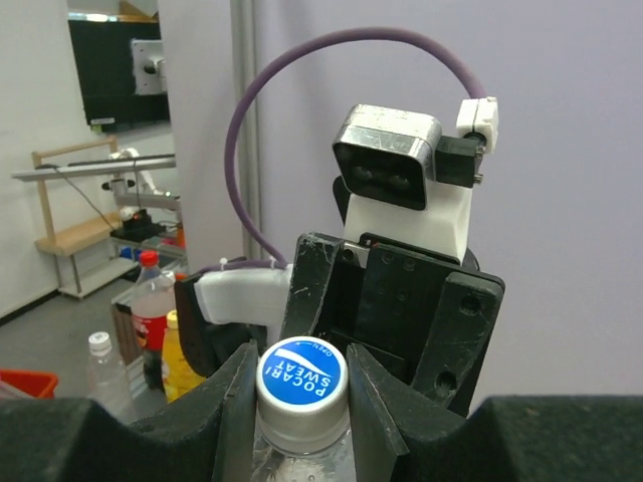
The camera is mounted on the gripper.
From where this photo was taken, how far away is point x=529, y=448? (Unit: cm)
3.3 cm
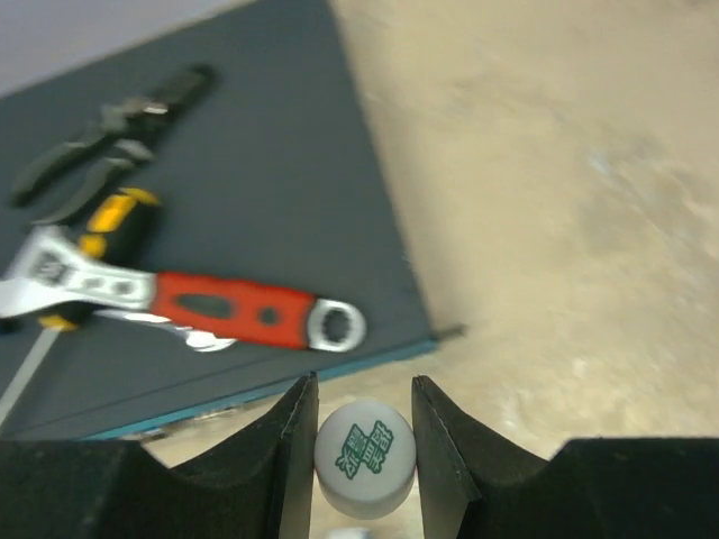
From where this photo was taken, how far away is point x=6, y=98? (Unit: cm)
39.5 cm
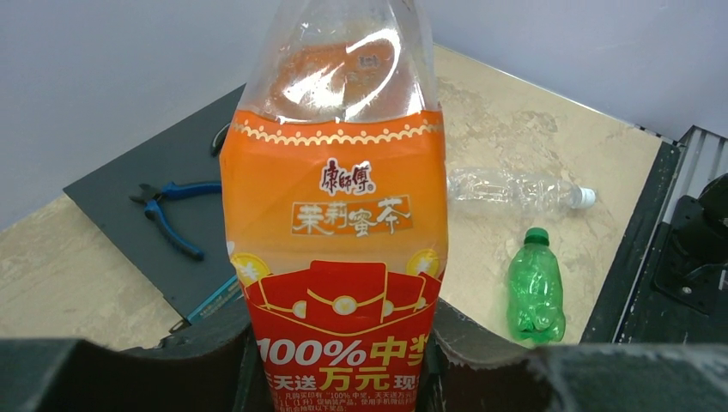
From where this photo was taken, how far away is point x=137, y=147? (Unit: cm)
55.4 cm
